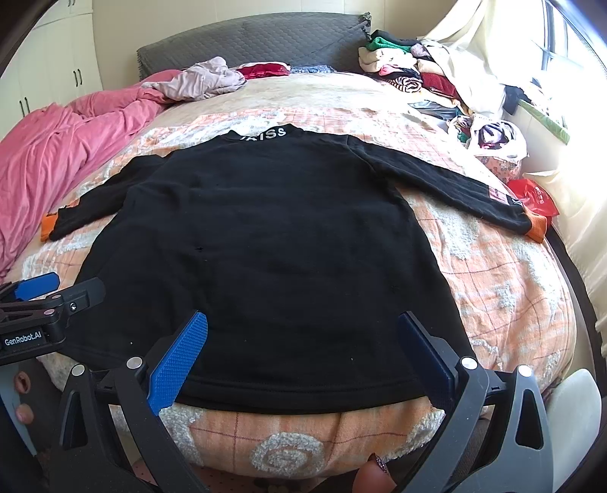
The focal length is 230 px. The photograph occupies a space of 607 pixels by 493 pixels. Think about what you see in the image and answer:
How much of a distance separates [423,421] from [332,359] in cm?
9.6

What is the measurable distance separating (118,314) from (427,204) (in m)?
0.390

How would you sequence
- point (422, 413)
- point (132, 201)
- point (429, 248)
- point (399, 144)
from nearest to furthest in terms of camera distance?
point (422, 413) < point (429, 248) < point (132, 201) < point (399, 144)

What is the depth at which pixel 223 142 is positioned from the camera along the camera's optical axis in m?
0.419

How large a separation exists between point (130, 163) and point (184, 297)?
0.381 meters

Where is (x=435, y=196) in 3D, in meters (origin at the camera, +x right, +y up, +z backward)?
(0.188, 0.073, -0.283)

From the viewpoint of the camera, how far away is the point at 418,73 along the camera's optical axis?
1.140 metres

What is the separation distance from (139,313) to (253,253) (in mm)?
132

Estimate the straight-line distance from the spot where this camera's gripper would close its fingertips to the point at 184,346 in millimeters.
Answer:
68

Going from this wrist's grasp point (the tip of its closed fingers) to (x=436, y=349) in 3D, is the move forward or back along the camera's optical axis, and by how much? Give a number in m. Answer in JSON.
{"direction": "back", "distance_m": 0.058}

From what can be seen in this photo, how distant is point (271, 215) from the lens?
0.875ft

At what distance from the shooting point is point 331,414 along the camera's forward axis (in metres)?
0.142

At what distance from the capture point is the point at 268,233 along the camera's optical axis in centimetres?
24.4

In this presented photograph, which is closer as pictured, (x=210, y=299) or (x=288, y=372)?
(x=288, y=372)

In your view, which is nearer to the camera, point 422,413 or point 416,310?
point 422,413

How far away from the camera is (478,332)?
16.3 centimetres

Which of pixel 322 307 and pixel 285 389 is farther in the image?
pixel 322 307

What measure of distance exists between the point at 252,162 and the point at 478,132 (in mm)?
1430

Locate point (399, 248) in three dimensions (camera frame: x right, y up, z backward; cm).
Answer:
(9.8, 0.0, -21.9)

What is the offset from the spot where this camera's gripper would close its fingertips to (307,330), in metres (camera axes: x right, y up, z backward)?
(0.004, -0.028, -0.047)

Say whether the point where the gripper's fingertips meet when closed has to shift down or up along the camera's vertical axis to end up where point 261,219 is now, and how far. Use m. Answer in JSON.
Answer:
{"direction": "up", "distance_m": 0.069}

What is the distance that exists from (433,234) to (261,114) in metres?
0.568

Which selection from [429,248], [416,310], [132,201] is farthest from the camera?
[132,201]

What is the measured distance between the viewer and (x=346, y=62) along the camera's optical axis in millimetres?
1498

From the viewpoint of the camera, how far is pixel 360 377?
5.99 inches

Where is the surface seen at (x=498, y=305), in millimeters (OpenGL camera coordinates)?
(212, -61, -178)

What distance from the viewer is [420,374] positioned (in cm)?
7.6
